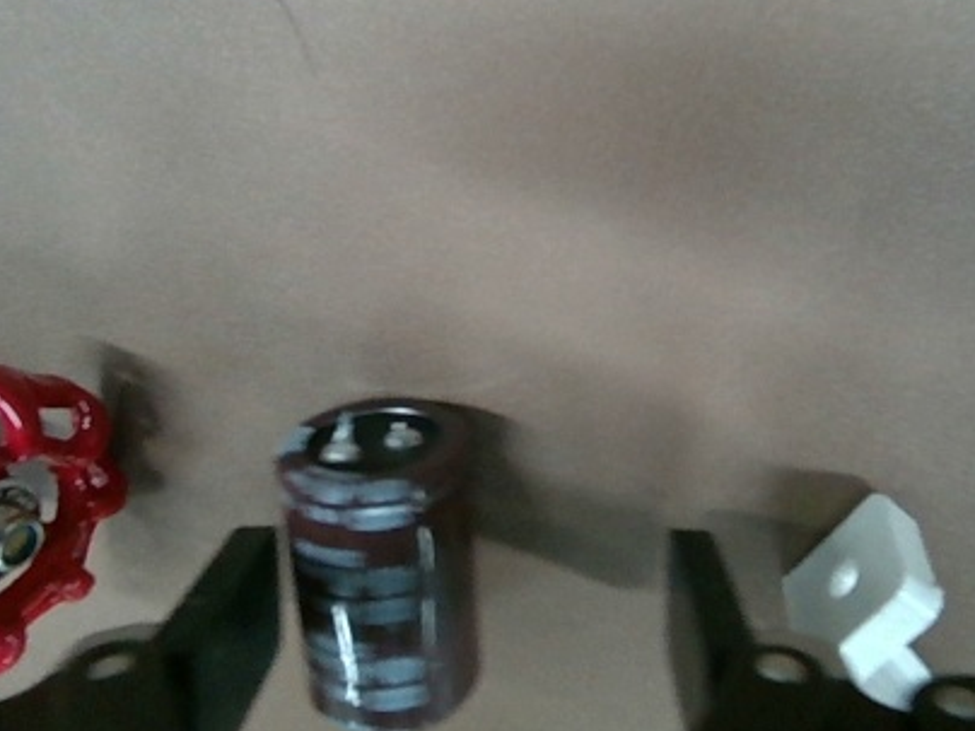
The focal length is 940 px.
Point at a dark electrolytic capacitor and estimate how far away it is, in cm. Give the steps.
Position in the image: (372, 474)
Endpoints: (292, 571), (472, 564)
Size in the image = sqrt((472 - 292)^2 + (571 - 564)^2) = 180 px
True size ≈ 2.7 cm
Distance = focal length * true size / size in the image = 940 * 2.7 / 180 = 14.1 cm
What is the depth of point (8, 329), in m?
0.167
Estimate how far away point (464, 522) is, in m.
0.146
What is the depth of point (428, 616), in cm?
13.8
